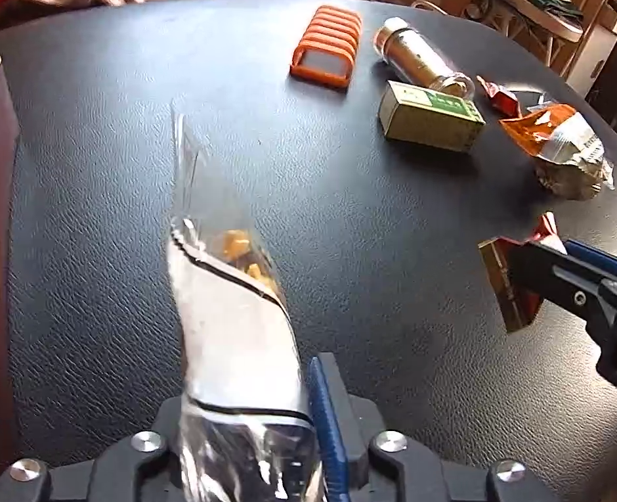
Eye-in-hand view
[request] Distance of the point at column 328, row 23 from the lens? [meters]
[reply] Estimated at 0.325 meters.
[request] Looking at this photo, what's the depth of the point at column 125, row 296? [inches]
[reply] 6.3 inches or so.
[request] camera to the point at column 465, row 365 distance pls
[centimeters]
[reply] It's roughly 17.7 centimeters from the lens.
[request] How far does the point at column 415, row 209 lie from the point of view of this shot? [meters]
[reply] Maybe 0.233 meters.
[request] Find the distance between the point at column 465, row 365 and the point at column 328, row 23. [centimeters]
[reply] 30.3 centimeters
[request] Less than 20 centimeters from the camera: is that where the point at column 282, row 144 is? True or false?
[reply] false
